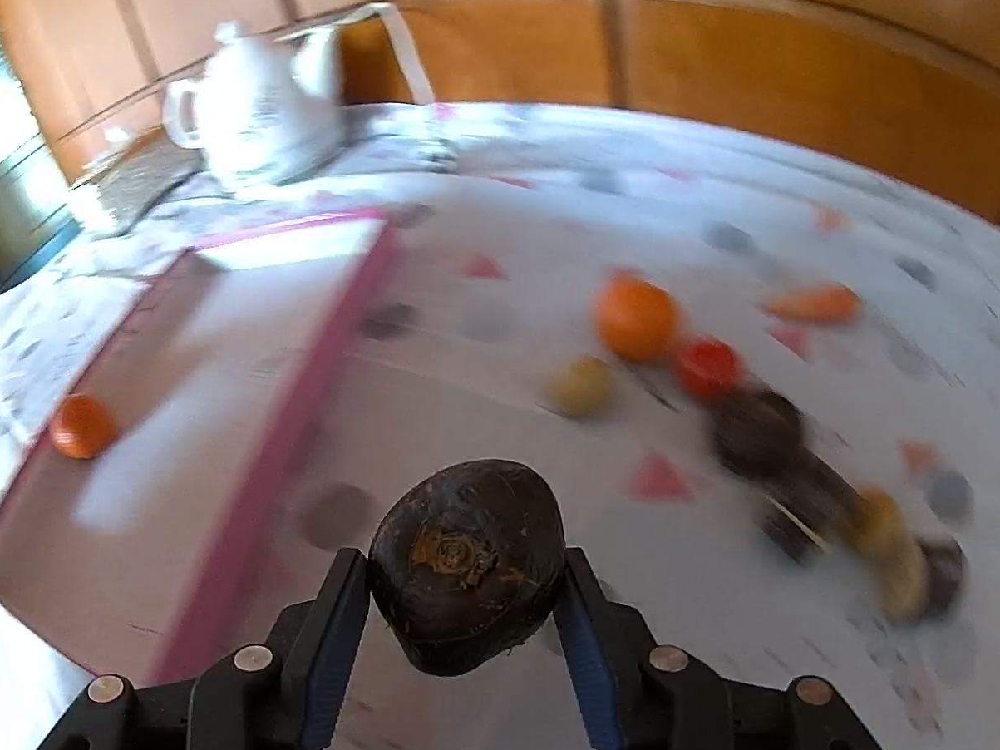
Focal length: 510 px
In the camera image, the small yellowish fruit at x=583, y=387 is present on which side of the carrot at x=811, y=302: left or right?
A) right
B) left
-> B
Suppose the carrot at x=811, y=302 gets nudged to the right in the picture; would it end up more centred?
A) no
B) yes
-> A
